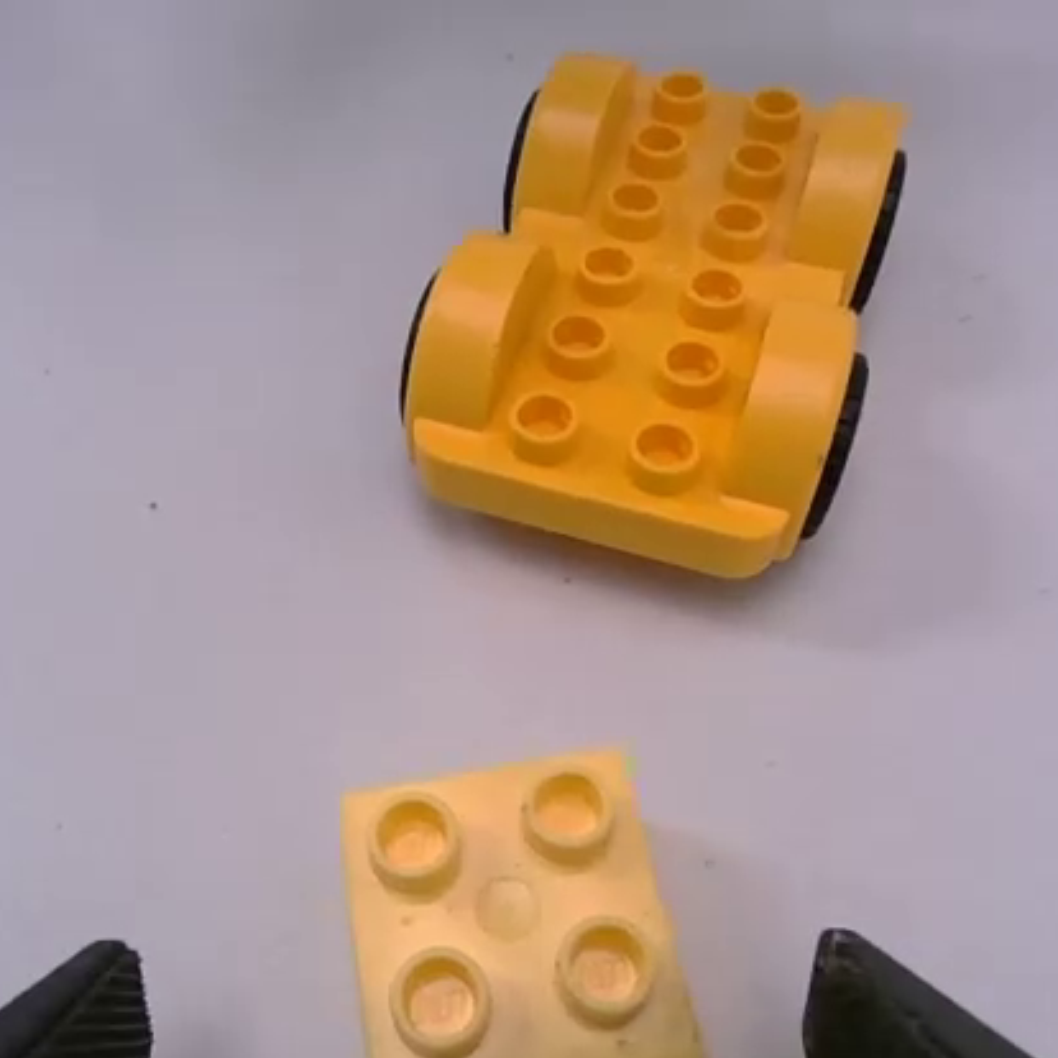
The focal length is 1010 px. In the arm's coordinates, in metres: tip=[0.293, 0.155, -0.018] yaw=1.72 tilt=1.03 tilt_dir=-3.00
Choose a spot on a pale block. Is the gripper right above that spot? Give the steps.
Pale block: pixel (512, 905)
Spot straight below the gripper: (472, 992)
Gap right in the picture ≈ 0.004 m
Gap up in the picture ≈ 0.008 m
Picture right, in the arm's axes = (cos(yaw), sin(yaw)) = (cos(1.72), sin(1.72)) = (-0.149, 0.989)
Picture up, in the arm's axes = (-sin(yaw), cos(yaw)) = (-0.989, -0.149)
Move = gap right * picture right + gap up * picture up = 0.004 * (-0.149, 0.989) + 0.008 * (-0.989, -0.149) = (-0.009, 0.003) m
New position = tip + move = (0.293, 0.155) + (-0.009, 0.003) = (0.284, 0.158) m
Distance to move = sqrt((-0.009)^2 + 0.003^2) = 0.009 m
Lined up (within 0.02 m)? 0.009 < 0.02, so yes
